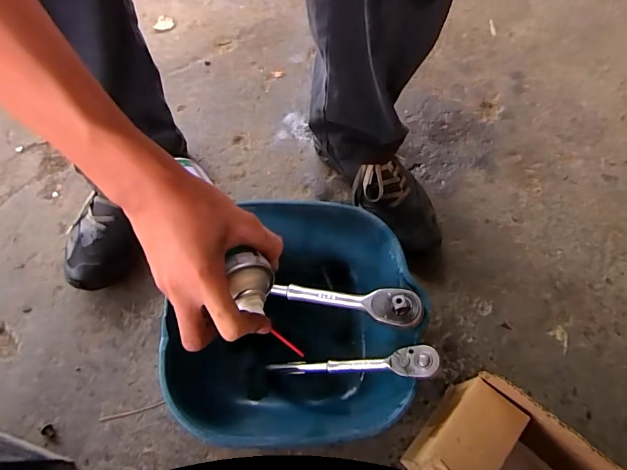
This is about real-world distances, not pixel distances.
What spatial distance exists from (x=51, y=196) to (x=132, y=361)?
0.30m

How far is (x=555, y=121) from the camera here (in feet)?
2.14

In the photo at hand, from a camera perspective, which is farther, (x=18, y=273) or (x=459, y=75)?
(x=459, y=75)

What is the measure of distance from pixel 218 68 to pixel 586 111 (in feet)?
2.07

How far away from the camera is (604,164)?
2.005 feet

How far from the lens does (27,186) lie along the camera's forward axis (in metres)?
0.61

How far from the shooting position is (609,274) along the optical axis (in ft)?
1.75

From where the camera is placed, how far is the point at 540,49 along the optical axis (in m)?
0.72

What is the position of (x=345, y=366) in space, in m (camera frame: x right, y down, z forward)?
(0.033, 0.137, 0.419)

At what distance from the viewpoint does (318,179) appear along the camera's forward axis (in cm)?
60.9

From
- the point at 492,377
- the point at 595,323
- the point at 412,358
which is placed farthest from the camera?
the point at 595,323

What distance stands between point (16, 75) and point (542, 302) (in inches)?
22.25

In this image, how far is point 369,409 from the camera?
1.340 ft

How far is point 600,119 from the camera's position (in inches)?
25.66

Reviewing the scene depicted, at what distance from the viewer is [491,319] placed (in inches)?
19.89

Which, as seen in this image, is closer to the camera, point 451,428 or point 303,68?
point 451,428

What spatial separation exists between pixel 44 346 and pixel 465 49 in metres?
0.80

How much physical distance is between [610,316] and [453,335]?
0.20 m

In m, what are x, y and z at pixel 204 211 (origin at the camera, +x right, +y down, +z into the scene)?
(-0.077, -0.017, 0.288)

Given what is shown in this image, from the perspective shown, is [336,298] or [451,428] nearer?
[451,428]

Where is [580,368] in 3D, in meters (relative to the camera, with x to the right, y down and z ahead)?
(0.316, 0.158, 0.479)

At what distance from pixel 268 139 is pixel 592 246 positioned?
1.625ft

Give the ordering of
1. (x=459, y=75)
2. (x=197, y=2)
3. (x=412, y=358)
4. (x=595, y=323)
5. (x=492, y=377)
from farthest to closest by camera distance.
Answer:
(x=197, y=2) > (x=459, y=75) > (x=595, y=323) > (x=412, y=358) > (x=492, y=377)
